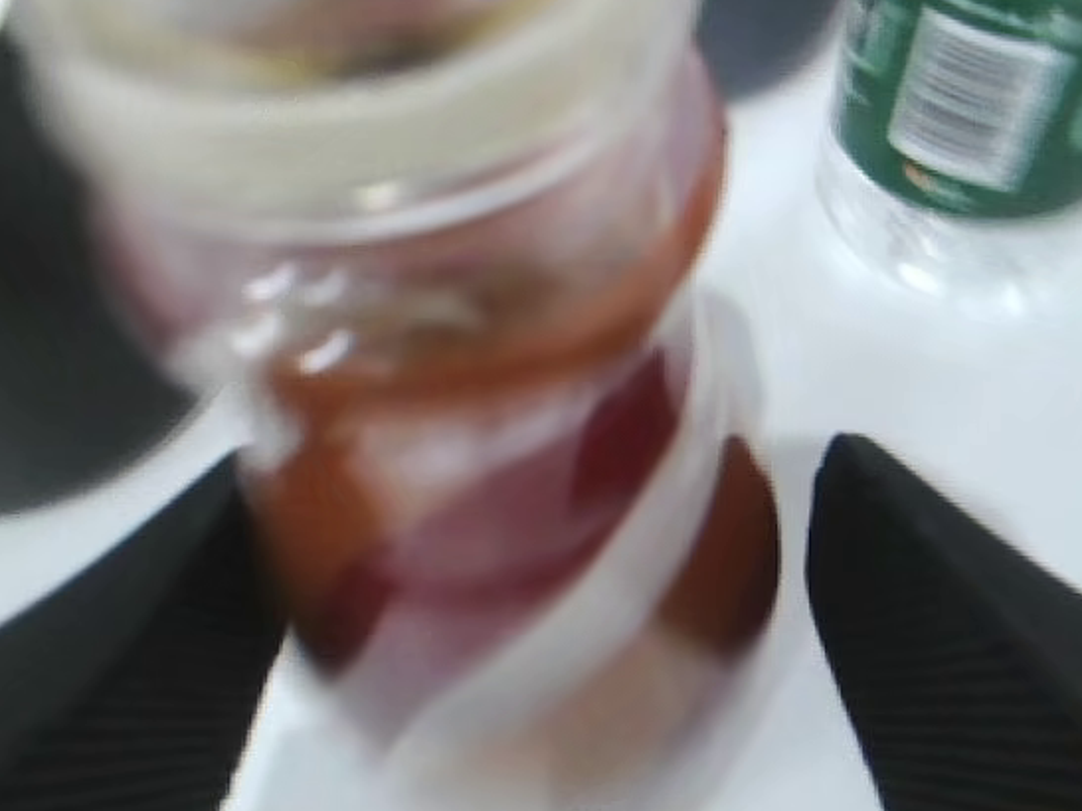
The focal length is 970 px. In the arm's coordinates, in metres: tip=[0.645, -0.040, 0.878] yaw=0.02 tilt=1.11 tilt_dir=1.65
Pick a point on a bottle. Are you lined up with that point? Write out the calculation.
Bottle: at (1021, 2)
Going straight down, the gripper lands at: (585, 658)
Error right in the image ≈ 0.072 m
Error up in the image ≈ 0.068 m
Image right, in the arm's axes = (cos(yaw), sin(yaw)) = (cos(0.02), sin(0.02)) = (1.000, 0.020)
Image up, in the arm's axes = (-sin(yaw), cos(yaw)) = (-0.020, 1.000)
Move = error right × image right + error up × image up = 0.072 × (1.000, 0.020) + 0.068 × (-0.020, 1.000) = (0.071, 0.069) m
Target = tip + move = (0.645, -0.040) + (0.071, 0.069) = (0.716, 0.029) m
Length of the move = √(0.071² + 0.069²) = 0.099 m
Lined up (within 0.02 m)? 0.099 ≥ 0.02, so no
